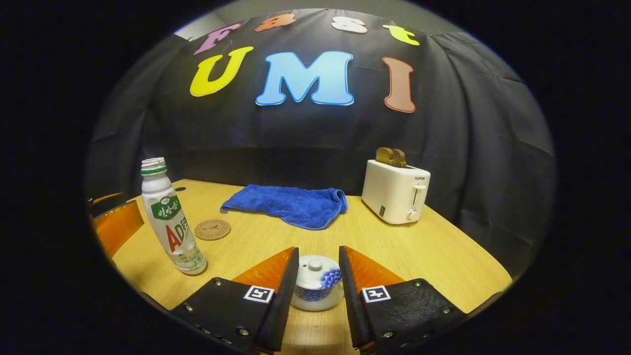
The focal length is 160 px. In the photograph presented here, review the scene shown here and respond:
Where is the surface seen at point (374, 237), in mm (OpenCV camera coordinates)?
(133, 142, 316)

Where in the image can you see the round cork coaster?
(212, 229)

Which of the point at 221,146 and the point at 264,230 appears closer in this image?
the point at 264,230

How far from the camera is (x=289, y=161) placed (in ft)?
1.904

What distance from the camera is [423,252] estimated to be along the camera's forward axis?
23.8cm

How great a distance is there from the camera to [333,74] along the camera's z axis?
0.483 m

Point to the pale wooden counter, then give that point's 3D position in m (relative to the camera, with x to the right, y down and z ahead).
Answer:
[434, 246], at (0.265, 0.164, 0.249)

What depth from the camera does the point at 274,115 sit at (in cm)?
52.5

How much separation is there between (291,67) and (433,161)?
0.762 metres

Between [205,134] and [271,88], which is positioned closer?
[271,88]

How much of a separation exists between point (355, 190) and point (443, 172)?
41.9 cm

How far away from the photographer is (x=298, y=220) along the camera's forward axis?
37.6 centimetres

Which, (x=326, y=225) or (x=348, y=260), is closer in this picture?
(x=348, y=260)

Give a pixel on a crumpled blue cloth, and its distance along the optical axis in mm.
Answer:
[288, 203], 433 mm

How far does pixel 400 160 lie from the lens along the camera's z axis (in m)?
0.421

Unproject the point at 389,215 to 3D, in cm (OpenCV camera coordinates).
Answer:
(19.1, 9.9, 36.8)

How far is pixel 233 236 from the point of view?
284mm

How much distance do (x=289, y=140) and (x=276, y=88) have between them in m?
0.251

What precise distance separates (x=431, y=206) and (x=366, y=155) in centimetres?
40.9

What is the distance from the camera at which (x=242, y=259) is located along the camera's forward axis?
220mm
